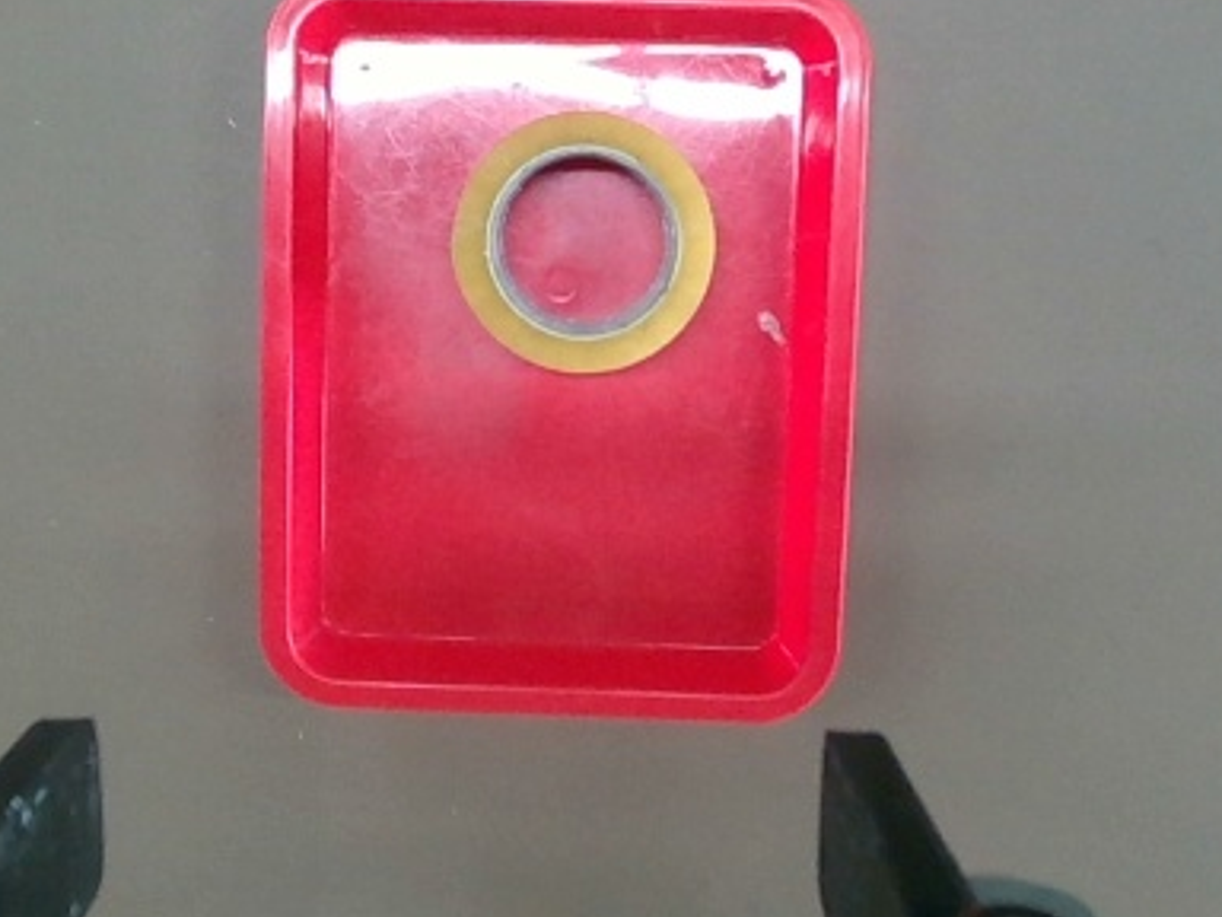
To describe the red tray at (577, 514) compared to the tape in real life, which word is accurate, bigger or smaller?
bigger

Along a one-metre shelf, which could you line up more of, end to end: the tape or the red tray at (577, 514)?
the tape

